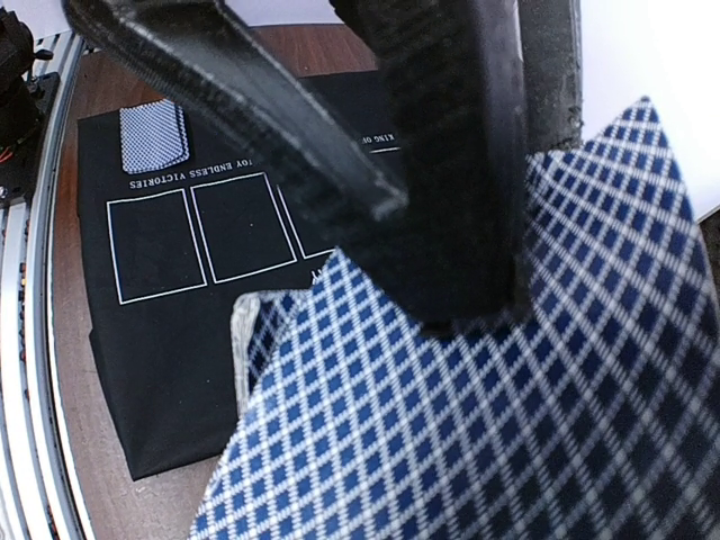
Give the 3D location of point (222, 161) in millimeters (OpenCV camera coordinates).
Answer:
(-135, -99, 333)

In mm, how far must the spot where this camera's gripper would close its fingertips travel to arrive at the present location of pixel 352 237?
77

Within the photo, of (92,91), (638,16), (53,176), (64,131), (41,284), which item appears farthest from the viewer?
(638,16)

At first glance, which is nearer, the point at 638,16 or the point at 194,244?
the point at 194,244

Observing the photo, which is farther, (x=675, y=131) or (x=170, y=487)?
(x=675, y=131)

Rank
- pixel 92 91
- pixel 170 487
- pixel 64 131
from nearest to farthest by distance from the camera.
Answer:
pixel 170 487, pixel 64 131, pixel 92 91

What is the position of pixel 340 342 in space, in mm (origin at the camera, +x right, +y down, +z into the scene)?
(-4, 11, 57)

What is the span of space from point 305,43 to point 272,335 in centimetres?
49.7

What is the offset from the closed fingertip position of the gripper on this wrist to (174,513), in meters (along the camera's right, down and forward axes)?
(-0.138, 0.121, 0.118)

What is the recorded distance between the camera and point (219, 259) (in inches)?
11.54

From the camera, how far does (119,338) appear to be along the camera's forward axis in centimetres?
23.7

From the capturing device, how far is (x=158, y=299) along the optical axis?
0.854 ft

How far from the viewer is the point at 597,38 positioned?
1.445 ft

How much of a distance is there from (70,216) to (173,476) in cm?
24.5

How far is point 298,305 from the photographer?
0.06 meters

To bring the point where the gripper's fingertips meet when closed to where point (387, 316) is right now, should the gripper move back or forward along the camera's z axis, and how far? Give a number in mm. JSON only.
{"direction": "back", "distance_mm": 35}

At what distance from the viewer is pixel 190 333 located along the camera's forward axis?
0.26 meters

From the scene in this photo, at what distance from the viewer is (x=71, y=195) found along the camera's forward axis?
0.939 ft

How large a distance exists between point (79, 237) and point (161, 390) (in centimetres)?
16.3

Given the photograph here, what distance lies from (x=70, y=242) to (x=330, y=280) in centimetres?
32.9

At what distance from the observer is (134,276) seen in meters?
0.26

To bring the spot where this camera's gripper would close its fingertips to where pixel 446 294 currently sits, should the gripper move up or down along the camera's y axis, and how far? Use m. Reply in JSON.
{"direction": "up", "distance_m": 0.052}

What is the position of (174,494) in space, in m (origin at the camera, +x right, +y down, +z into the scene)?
(-0.136, 0.163, 0.217)

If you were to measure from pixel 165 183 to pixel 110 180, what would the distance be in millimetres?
54

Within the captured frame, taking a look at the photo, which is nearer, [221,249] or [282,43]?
[221,249]

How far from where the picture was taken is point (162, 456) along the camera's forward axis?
0.698ft
